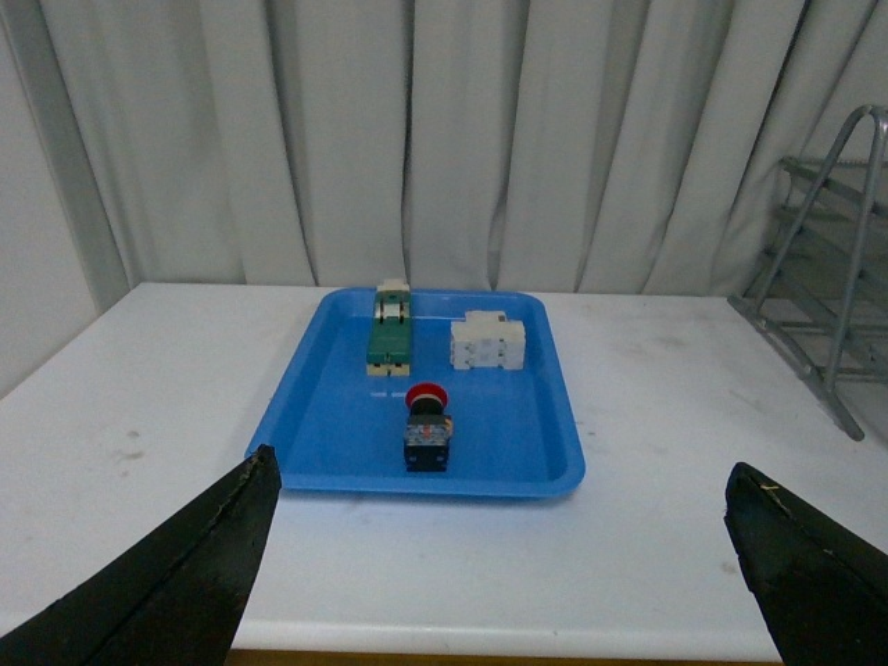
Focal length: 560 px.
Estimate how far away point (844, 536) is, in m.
0.079
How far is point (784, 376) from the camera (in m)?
0.586
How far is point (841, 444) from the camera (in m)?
0.493
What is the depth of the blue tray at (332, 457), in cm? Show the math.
Physical size ~ 26.4 cm
Opposite edges: (279, 387), (568, 397)
Size in pixels = sqrt((568 - 279)**2 + (397 - 387)**2) = 289 px
Distance = focal length * physical size / size in pixels = 560 * 26.4 / 289 = 51.2 cm
